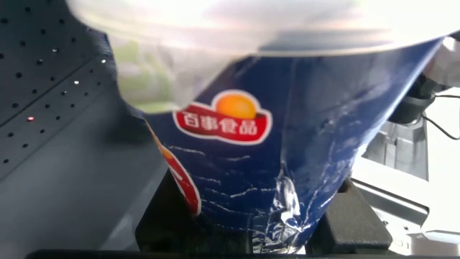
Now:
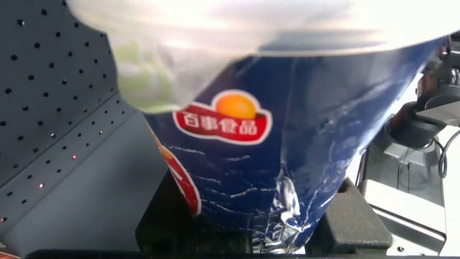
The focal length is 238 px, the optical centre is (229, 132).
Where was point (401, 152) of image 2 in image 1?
[389, 129]
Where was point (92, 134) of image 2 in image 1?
[63, 106]
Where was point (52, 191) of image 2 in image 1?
[18, 168]
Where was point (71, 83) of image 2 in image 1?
[32, 44]
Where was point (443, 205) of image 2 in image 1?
[427, 178]
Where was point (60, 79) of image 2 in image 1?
[16, 38]
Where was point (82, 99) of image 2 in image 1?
[48, 65]
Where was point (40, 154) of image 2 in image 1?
[0, 126]
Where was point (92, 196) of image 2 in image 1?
[64, 173]
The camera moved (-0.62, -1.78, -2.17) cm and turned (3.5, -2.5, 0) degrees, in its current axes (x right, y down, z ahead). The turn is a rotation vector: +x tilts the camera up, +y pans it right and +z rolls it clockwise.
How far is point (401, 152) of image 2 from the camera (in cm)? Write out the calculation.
Same point in image 1: (389, 129)
Lens distortion: small
With the camera's turn undone = (389, 129) rotated by (-3.5, 2.5, 0) degrees = (405, 144)
Disparity in y = 144 − 152 = -8 px, too small to triangulate
Depth by eye ≈ 49.8 cm
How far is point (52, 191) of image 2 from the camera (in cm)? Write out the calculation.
Same point in image 1: (18, 168)
Lens distortion: small
With the camera's turn undone = (18, 168) rotated by (-3.5, 2.5, 0) degrees = (34, 181)
Disparity in x = 34 − 52 = -18 px
Pixels from centre = 34 − 229 = -195 px
Depth = (focal length × move right − pixels from centre × move ahead) / disparity = (238 × (-0.62) − (-195) × (-2.17)) / (-18) = (-147.56 − 423.15) / (-18) = -570.71 / (-18) = 31.7 cm
